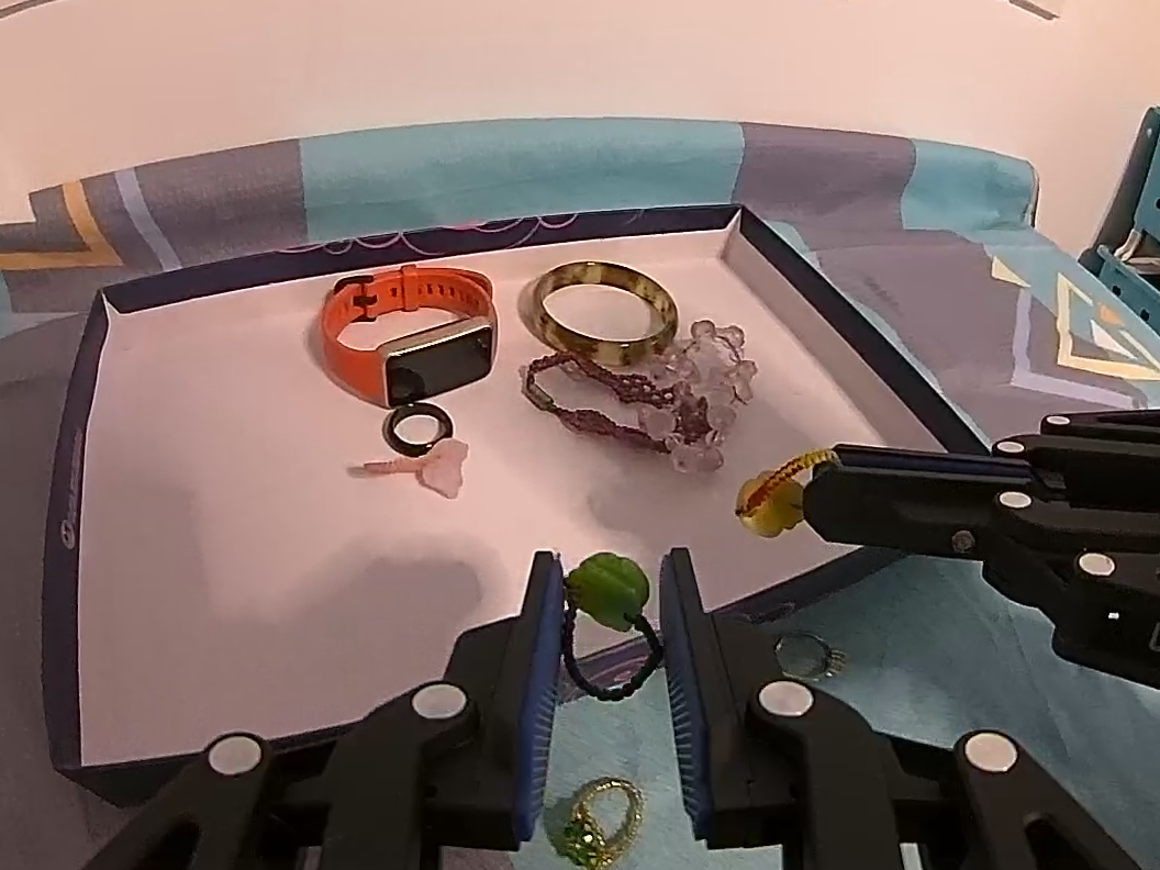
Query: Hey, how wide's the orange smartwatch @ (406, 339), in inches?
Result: 2.5
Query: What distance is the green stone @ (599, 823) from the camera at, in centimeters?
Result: 14.3
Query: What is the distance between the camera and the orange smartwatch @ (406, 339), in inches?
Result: 8.6
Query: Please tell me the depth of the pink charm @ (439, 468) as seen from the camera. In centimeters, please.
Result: 20.9
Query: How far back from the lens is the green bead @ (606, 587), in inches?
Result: 4.8
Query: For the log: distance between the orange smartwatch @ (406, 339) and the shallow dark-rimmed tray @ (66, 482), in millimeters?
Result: 122
